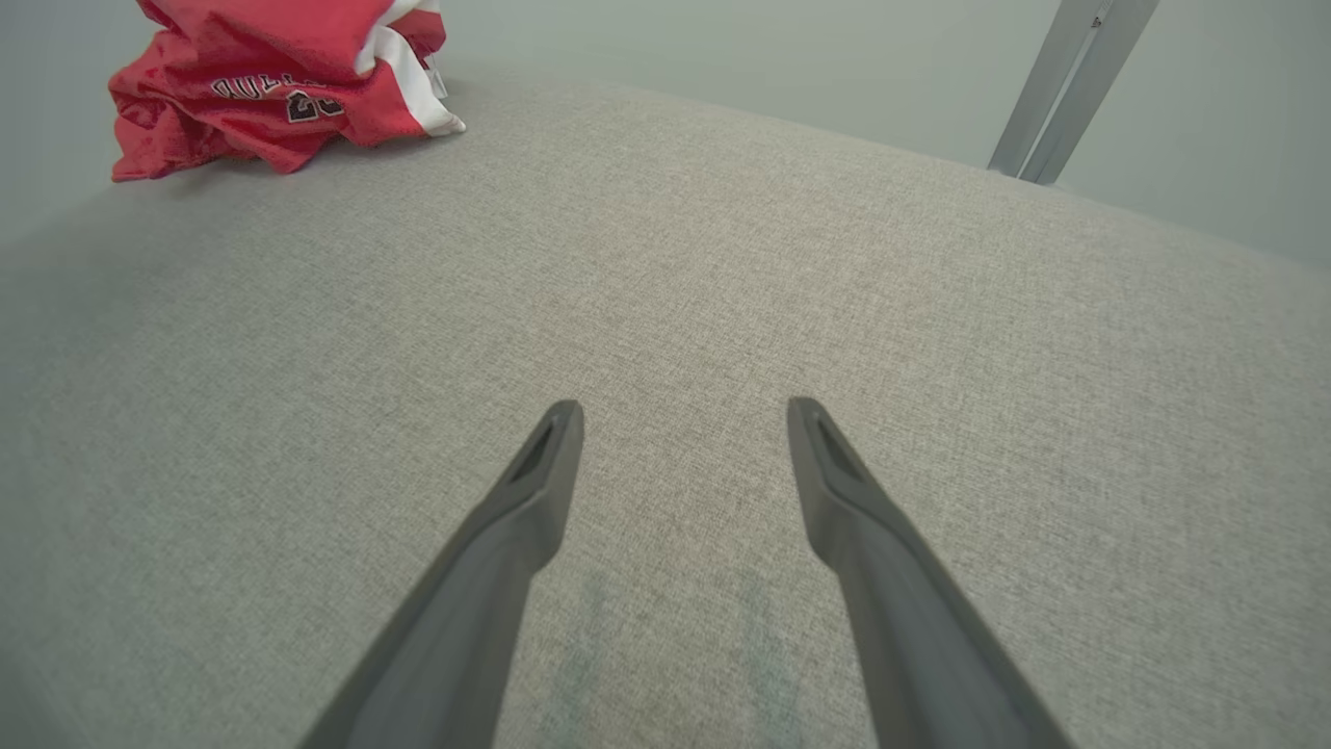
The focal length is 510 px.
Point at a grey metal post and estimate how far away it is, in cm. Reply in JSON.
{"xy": [1054, 78], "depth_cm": 49.7}
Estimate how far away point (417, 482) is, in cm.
18.3
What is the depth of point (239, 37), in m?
0.266
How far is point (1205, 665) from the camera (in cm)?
13.7
